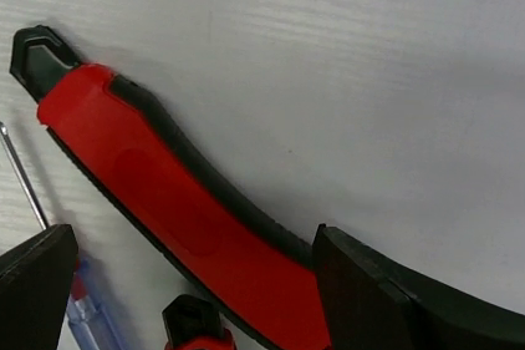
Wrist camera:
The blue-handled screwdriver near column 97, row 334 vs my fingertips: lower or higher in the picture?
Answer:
lower
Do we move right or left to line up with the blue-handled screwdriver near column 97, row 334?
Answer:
left
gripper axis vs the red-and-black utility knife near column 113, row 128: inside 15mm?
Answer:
no
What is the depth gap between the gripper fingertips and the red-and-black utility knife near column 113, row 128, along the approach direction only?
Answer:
23mm
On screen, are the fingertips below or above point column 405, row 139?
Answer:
below
